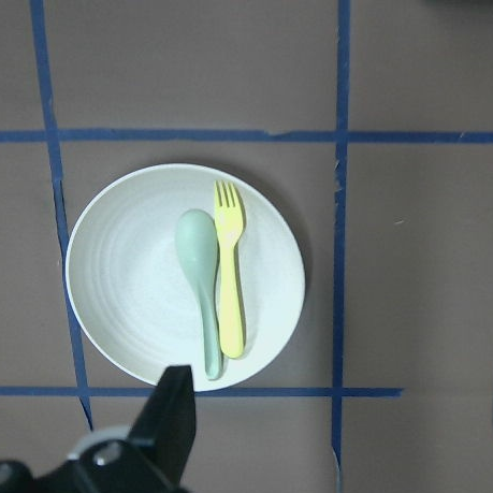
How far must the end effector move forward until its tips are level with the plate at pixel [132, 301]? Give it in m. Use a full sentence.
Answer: In the gripper's forward direction, the gap from the tips to the plate at pixel [132, 301] measures 0.278 m.
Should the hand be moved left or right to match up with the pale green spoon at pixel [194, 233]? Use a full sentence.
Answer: In the photo, the pale green spoon at pixel [194, 233] is found to the left of the gripper.
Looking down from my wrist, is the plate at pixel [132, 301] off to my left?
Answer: Yes.
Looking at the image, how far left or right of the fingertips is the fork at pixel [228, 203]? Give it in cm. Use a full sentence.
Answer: Lining my fingers up with the fork at pixel [228, 203] takes a sideways move of 8.4 cm to the left.
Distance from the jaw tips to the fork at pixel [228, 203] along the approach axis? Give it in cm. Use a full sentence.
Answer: Counting only the direction the gripper points, the fork at pixel [228, 203] is ahead of the jaw tips by 26.9 cm.
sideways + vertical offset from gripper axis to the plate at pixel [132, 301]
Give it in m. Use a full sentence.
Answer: The sideways and vertical offset from the gripper's axis to the plate at pixel [132, 301] is 0.173 m to the left and 0.061 m down.
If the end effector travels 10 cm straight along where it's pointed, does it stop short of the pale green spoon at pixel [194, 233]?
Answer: Yes.
